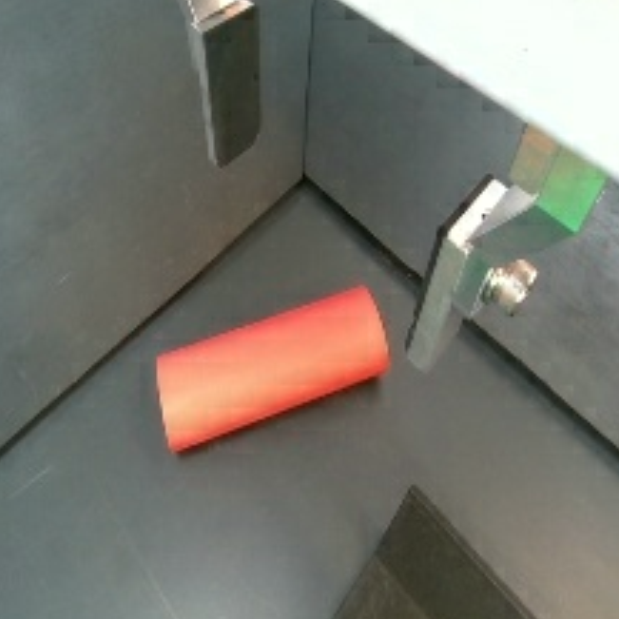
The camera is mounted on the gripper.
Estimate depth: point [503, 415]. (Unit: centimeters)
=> roughly 31.5 cm
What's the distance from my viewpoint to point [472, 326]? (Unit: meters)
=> roughly 0.349 m
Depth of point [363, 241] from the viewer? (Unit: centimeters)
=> roughly 38.8 cm
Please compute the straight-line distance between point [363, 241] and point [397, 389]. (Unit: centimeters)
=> roughly 11.0 cm
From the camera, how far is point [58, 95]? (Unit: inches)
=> roughly 11.8 in
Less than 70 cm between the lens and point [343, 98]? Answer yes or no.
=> yes
